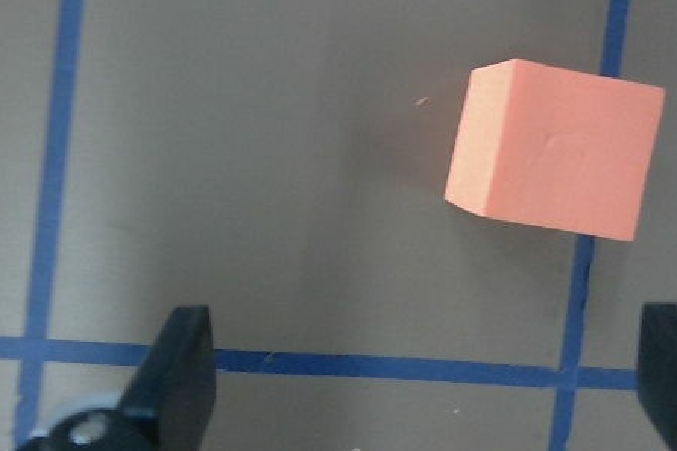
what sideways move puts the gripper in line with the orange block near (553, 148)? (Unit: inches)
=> right: 2.1 inches
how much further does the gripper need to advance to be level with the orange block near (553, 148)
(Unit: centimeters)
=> around 11.3 centimeters
